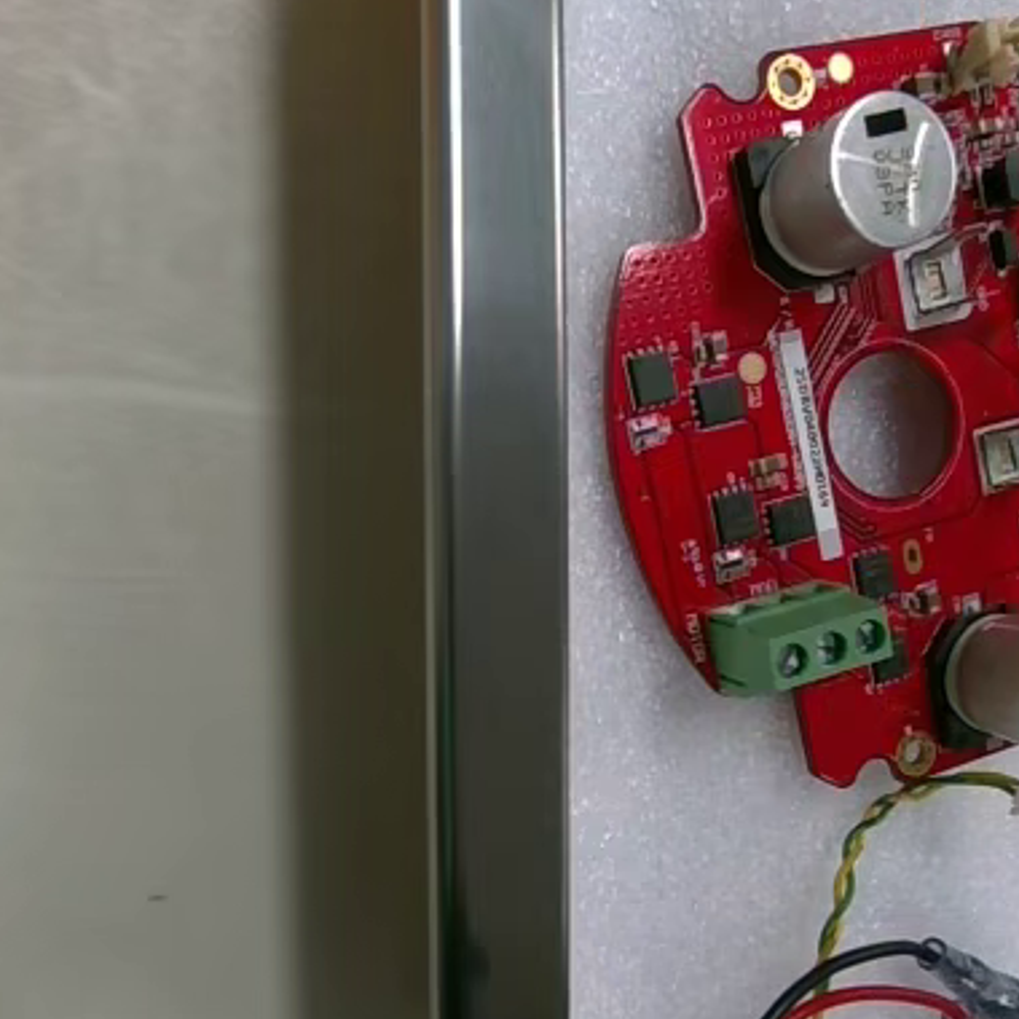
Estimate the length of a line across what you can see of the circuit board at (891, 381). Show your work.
Actual size ≈ 10.2 cm
Edges: (891, 36), (891, 765)
Apparent size = 765 − 36 = 729 px
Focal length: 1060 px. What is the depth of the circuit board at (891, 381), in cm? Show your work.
Distance = focal length × actual size / apparent size = 1060 × 10.2 / 729 = 14.8 cm
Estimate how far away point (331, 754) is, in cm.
11.9
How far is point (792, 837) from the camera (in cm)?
15.1
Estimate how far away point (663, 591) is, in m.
0.137
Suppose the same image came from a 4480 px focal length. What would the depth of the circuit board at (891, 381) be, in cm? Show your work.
Distance = focal length × actual size / apparent size = 4480 × 10.2 / 729 = 62.7 cm
